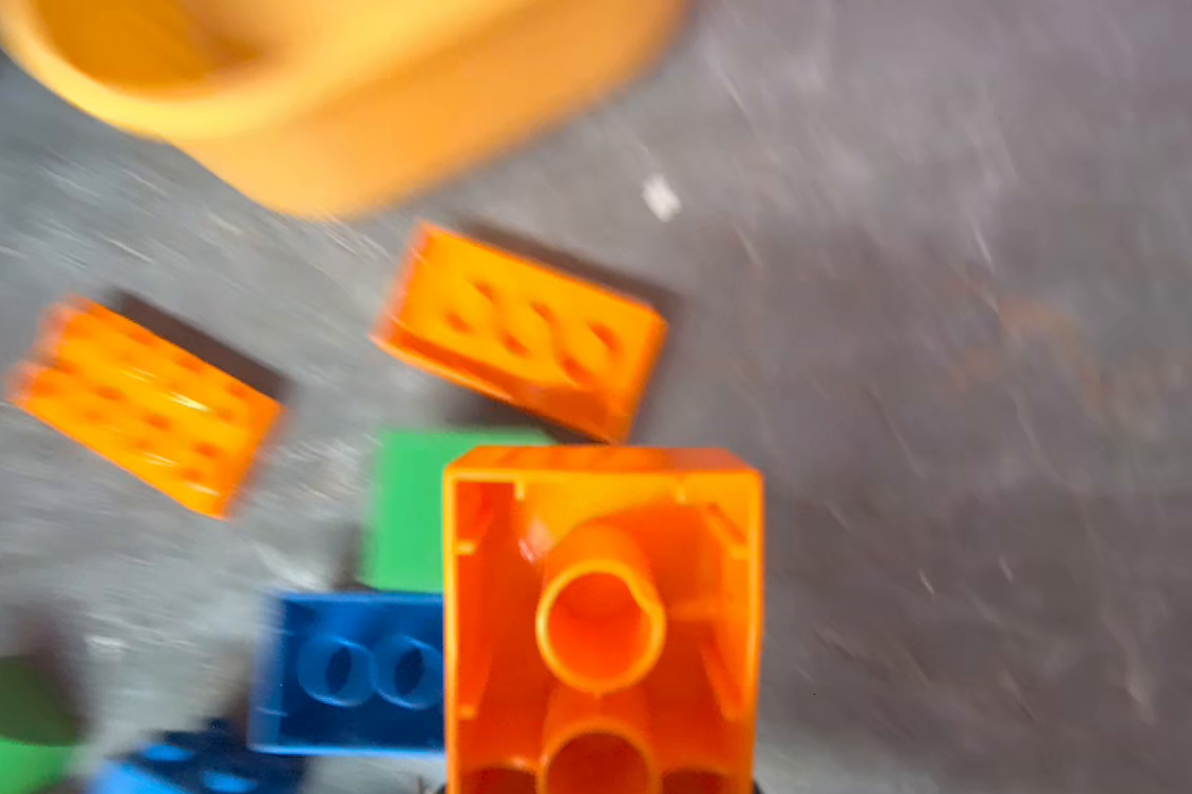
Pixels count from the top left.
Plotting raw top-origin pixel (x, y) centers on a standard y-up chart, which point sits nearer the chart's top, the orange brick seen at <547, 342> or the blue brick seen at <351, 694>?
The blue brick.
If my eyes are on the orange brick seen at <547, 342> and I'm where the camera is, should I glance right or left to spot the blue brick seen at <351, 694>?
Left.
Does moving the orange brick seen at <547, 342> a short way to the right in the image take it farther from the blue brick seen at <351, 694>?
Yes.
